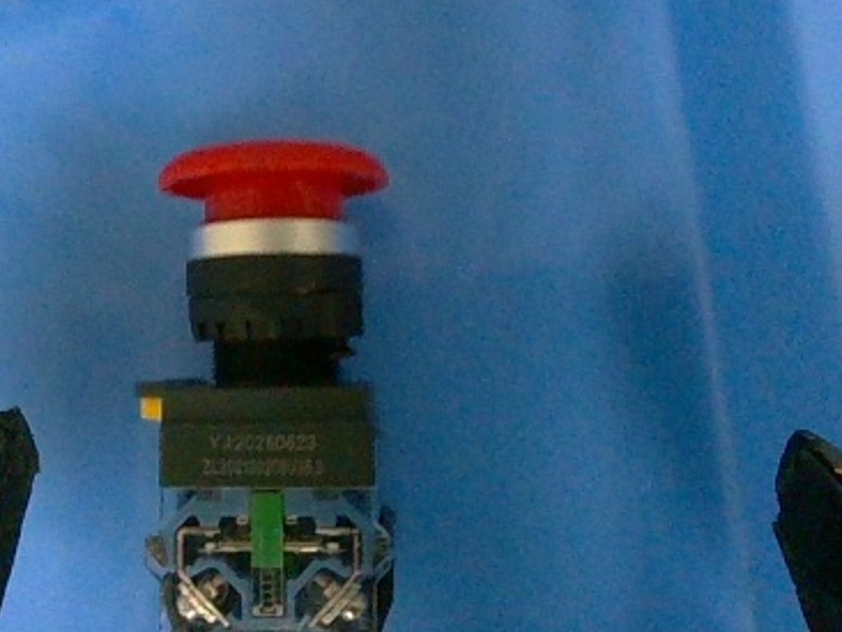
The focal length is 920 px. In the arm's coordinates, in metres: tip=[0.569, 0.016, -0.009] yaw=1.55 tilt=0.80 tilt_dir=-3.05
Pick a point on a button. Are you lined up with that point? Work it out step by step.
Button: pixel (268, 424)
Spot straight below the gripper: (387, 436)
Gap right in the picture: about -0.017 m
Gap up in the picture: about 0.002 m
Picture right, in the arm's axes = (cos(yaw), sin(yaw)) = (cos(1.55), sin(1.55)) = (0.021, 1.000)
Picture up, in the arm's axes = (-sin(yaw), cos(yaw)) = (-1.000, 0.021)
Move = gap right * picture right + gap up * picture up = -0.017 * (0.021, 1.000) + 0.002 * (-1.000, 0.021) = (-0.002, -0.017) m
Target = tip + move = (0.569, 0.016) + (-0.002, -0.017) = (0.567, -0.001) m
Distance to move = sqrt((-0.002)^2 + (-0.017)^2) = 0.017 m
Lined up (within 0.02 m)? 0.017 < 0.02, so yes
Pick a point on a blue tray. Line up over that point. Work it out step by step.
Blue tray: pixel (606, 240)
Spot straight below the gripper: (387, 436)
Gap right in the picture: about 0.039 m
Gap up in the picture: about 0.037 m
Picture right, in the arm's axes = (cos(yaw), sin(yaw)) = (cos(1.55), sin(1.55)) = (0.021, 1.000)
Picture up, in the arm's axes = (-sin(yaw), cos(yaw)) = (-1.000, 0.021)
Move = gap right * picture right + gap up * picture up = 0.039 * (0.021, 1.000) + 0.037 * (-1.000, 0.021) = (-0.036, 0.040) m
Target = tip + move = (0.569, 0.016) + (-0.036, 0.040) = (0.533, 0.056) m
Distance to move = sqrt((-0.036)^2 + 0.040^2) = 0.054 m
Lined up to begin with (within 0.02 m)? 0.054 >= 0.02, so no
